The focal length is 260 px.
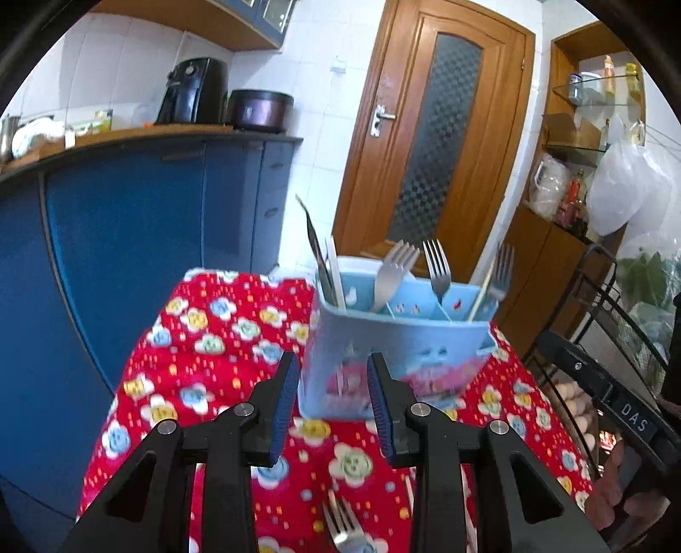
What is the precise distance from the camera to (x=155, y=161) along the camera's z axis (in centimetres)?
40.6

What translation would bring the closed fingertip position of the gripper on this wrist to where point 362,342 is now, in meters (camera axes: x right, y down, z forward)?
(0.020, 0.002, 0.055)

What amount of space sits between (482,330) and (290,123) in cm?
139.2

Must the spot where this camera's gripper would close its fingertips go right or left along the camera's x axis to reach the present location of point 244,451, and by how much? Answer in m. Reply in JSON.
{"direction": "left", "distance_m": 0.025}

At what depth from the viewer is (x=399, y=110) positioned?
41.61 inches

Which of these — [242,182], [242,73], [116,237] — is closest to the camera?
[116,237]

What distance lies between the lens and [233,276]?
1.323 feet

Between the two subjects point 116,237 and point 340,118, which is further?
point 340,118

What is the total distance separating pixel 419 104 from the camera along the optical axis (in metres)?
1.02

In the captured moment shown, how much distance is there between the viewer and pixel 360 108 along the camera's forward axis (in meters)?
1.08

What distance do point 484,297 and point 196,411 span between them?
0.32m

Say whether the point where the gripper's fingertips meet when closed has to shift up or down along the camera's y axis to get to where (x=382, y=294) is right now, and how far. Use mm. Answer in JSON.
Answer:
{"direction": "up", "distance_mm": 32}

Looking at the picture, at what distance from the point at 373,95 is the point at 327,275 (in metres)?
1.29

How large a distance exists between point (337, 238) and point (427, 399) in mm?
1287

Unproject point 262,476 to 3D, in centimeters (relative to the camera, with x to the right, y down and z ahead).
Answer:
(-6.0, 15.2, 17.2)

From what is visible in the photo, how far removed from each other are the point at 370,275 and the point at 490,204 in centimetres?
135.0

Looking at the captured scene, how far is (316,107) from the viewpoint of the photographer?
1114 mm

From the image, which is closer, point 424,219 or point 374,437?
point 374,437

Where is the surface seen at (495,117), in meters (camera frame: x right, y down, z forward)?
(0.835, -0.907, 0.954)

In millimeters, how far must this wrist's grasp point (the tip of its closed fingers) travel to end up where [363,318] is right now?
50

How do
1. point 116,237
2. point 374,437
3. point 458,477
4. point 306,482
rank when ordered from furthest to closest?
point 116,237, point 374,437, point 306,482, point 458,477

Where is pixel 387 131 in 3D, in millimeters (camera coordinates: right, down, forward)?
(260, -803, 1127)

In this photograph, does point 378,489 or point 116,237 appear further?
point 116,237

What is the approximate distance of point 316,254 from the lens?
19.4 centimetres

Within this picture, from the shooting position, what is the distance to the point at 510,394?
30.2cm

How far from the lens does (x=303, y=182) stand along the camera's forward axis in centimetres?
133.6

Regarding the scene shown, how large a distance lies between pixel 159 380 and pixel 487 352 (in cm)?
34.1
